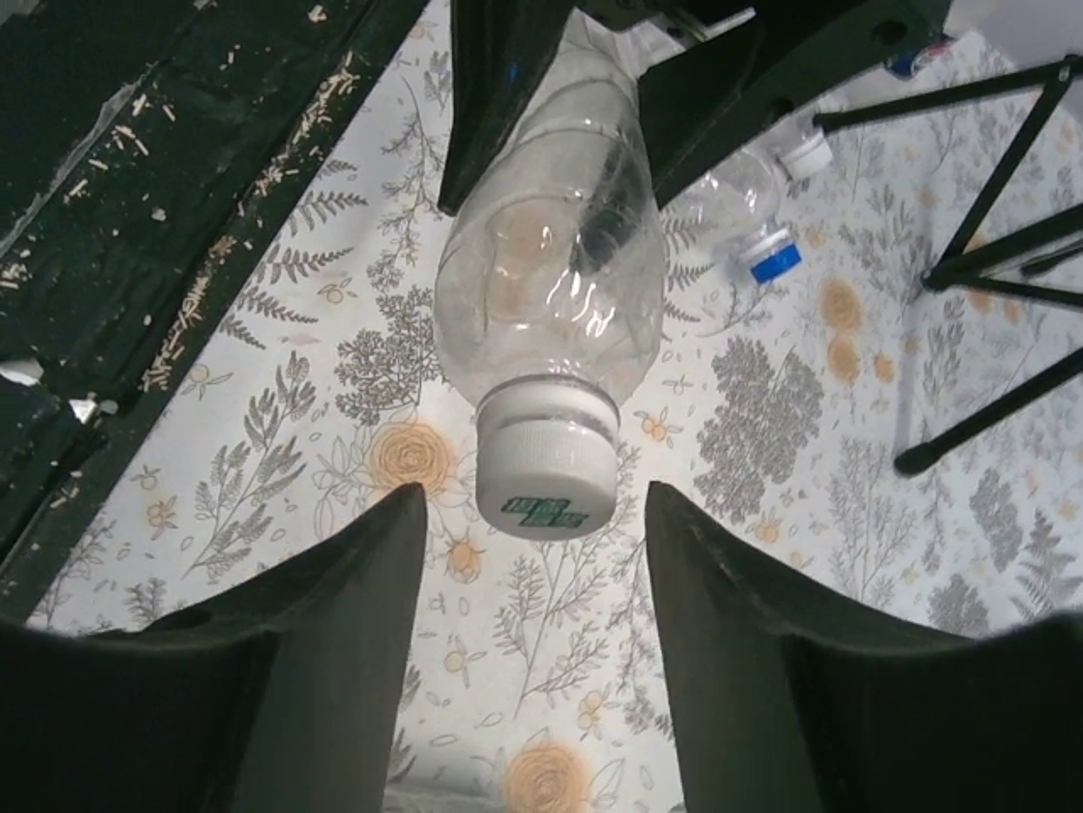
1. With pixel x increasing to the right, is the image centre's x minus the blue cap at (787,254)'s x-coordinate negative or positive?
Negative
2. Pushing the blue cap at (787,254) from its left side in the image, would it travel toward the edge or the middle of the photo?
The edge
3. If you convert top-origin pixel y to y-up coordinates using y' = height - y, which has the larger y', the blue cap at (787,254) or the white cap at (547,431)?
The blue cap
